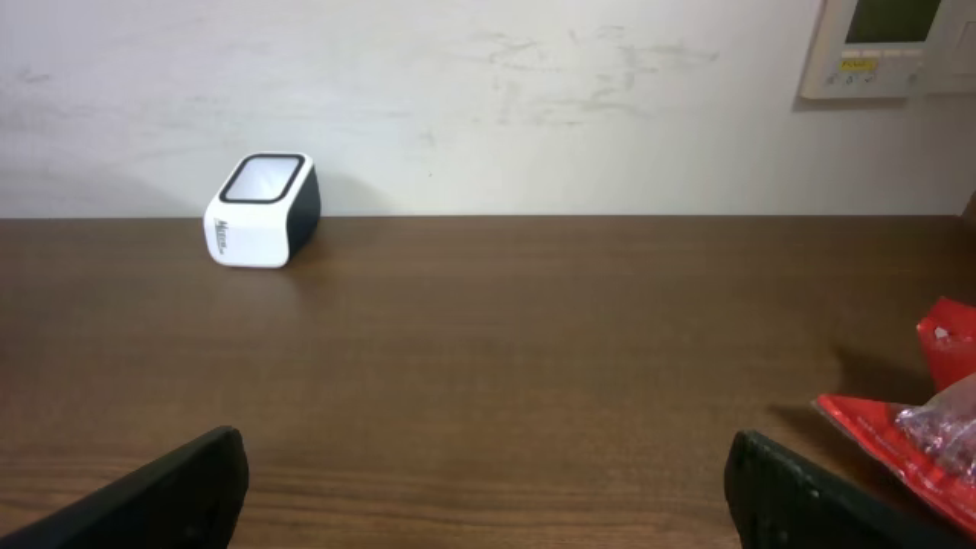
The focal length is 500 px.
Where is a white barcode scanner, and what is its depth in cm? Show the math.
Pixel: (263, 214)
Endpoints: (206, 210), (319, 210)
Span in the image = 319 - 206 = 113 px
True span ≈ 11.8 cm
Depth = focal length * true span / span in the image = 500 * 11.8 / 113 = 52.2 cm
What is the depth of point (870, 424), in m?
0.274
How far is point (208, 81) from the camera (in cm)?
57.1
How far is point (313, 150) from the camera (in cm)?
60.7
